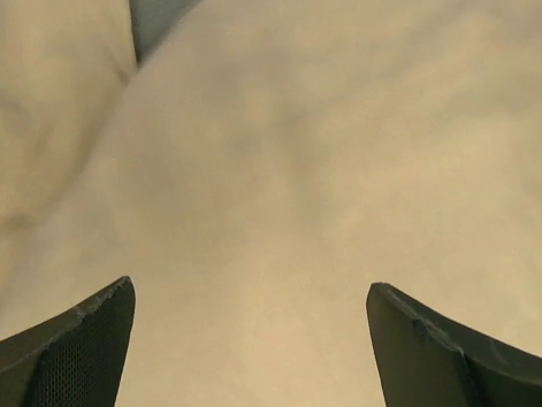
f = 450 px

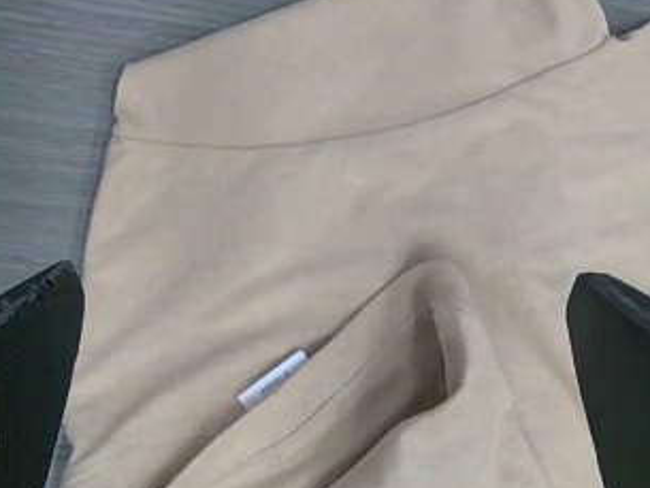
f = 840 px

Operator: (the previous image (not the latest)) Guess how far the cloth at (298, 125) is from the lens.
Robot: 289 millimetres
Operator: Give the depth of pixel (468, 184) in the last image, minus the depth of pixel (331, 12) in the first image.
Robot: 71 millimetres
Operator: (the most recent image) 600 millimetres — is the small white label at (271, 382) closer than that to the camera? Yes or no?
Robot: yes
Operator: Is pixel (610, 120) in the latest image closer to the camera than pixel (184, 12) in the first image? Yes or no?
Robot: no
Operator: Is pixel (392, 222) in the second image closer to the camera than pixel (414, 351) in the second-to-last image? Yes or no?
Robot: no
